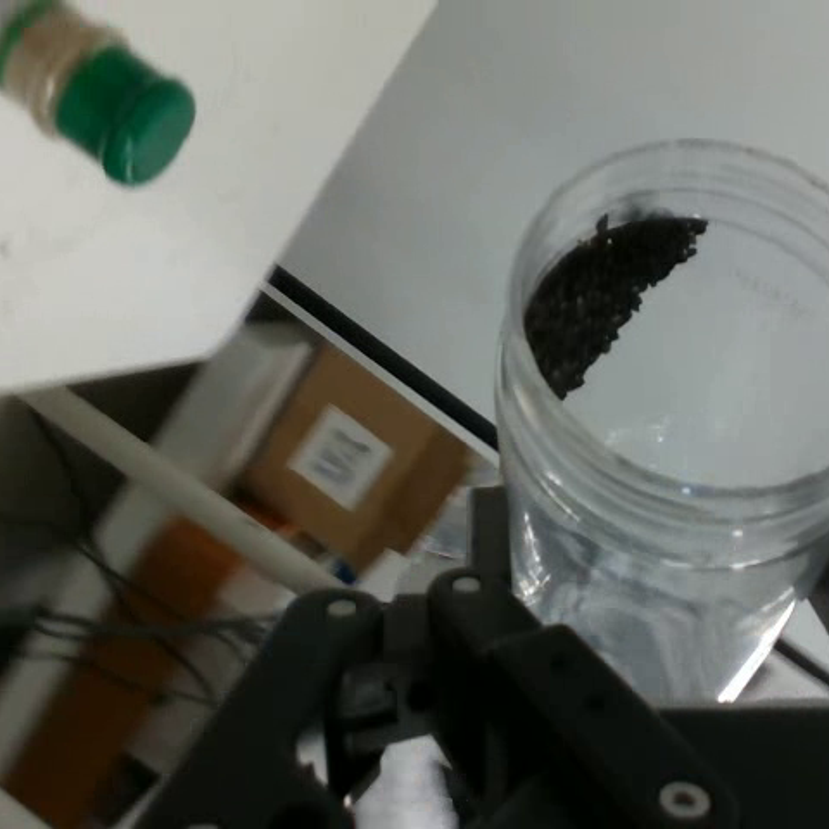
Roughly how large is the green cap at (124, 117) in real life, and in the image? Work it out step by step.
Physical span ≈ 3.6 cm
Opposite edges: (70, 83), (176, 150)
Span in the image = sqrt((176 - 70)^2 + (150 - 83)^2) = 125 px
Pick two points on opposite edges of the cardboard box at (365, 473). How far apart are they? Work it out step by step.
Physical span ≈ 23.2 cm
Opposite edges: (282, 413), (431, 520)
Span in the image = sqrt((431 - 282)^2 + (520 - 413)^2) = 183 px
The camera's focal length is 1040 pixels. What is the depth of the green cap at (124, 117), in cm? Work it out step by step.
Distance from the camera = focal length * physical span / span in the image = 1040 * 3.6 / 125 = 30.0 cm
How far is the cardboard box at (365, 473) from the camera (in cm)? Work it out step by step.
Distance from the camera = focal length * physical span / span in the image = 1040 * 23.2 / 183 = 131.8 cm
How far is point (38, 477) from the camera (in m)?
1.312
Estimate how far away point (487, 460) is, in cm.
128.0
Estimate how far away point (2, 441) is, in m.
1.246
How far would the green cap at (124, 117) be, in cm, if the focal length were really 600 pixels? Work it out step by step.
Distance from the camera = focal length * physical span / span in the image = 600 * 3.6 / 125 = 17.3 cm
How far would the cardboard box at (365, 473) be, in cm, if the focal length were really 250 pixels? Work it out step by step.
Distance from the camera = focal length * physical span / span in the image = 250 * 23.2 / 183 = 31.7 cm
